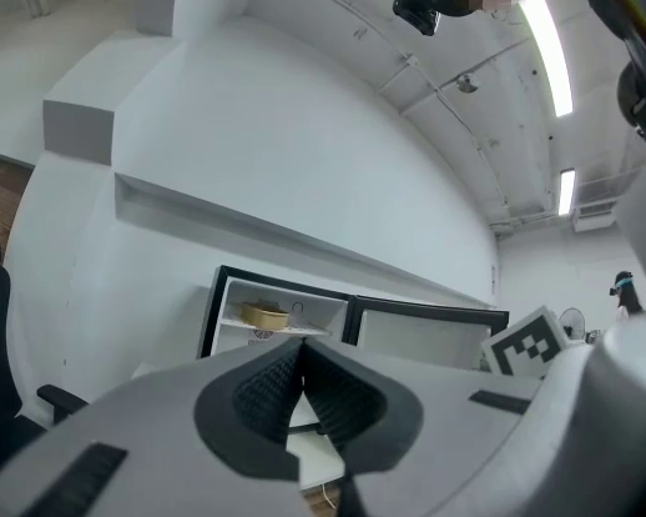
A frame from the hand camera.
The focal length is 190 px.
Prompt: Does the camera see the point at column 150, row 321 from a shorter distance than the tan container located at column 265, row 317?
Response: No.

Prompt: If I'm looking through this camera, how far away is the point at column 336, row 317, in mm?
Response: 612 mm from the camera.

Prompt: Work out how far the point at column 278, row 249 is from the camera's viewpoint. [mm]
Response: The point at column 278, row 249 sits about 936 mm away.

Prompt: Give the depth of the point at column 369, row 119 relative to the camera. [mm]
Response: 1248 mm or so.

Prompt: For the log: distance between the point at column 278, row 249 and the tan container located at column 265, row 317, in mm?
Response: About 513 mm apart.

